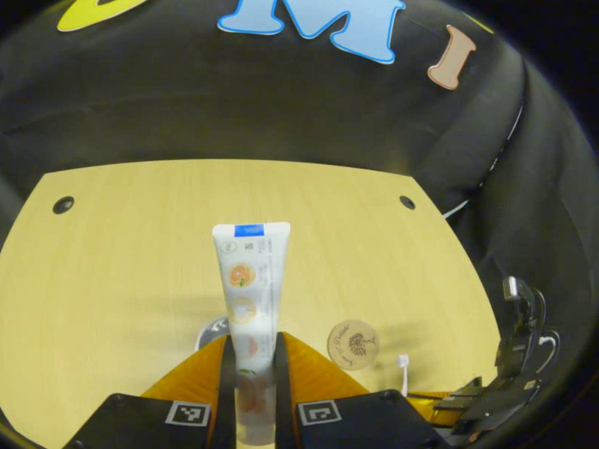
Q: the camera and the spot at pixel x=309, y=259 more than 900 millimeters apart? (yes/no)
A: no
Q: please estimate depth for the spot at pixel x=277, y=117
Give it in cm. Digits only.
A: 50.5
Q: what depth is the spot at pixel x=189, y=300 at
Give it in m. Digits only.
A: 0.281
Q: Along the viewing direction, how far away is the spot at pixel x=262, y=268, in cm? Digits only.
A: 9.7
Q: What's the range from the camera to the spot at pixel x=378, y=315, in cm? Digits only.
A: 34.7
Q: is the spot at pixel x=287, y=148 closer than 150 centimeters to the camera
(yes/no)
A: yes
